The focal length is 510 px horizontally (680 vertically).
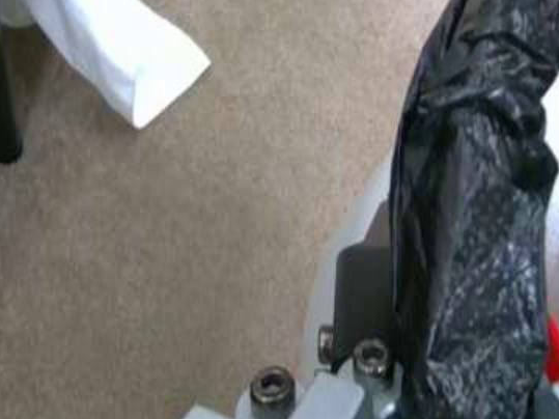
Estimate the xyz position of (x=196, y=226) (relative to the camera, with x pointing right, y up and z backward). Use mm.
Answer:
(-76, -13, -503)

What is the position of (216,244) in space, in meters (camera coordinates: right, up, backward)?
(-0.058, -0.025, -0.503)

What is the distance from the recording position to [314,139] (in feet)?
1.900

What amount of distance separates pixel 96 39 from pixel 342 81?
29.1 centimetres

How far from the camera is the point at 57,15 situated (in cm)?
44.2

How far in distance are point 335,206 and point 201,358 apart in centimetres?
19.0

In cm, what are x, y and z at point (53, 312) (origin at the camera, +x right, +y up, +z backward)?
(-18.0, -6.3, -44.4)

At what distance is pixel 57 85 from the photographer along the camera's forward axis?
1.680 ft

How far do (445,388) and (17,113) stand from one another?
1.625 feet

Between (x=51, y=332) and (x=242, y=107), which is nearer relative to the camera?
(x=51, y=332)

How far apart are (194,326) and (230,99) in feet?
0.632

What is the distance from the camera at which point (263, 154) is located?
553 millimetres

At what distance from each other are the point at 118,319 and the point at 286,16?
0.334 meters

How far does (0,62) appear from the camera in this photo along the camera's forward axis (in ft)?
1.339

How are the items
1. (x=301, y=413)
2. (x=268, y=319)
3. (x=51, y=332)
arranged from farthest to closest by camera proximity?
1. (x=268, y=319)
2. (x=51, y=332)
3. (x=301, y=413)

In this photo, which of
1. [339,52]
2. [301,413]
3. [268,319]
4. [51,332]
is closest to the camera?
[301,413]

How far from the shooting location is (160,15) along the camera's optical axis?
574 millimetres

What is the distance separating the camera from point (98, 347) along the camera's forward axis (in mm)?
444

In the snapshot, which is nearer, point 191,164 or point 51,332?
point 51,332

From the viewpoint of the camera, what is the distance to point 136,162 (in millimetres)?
508

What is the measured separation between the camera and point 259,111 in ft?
1.867

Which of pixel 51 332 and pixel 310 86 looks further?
pixel 310 86

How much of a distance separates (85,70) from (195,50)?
0.423ft
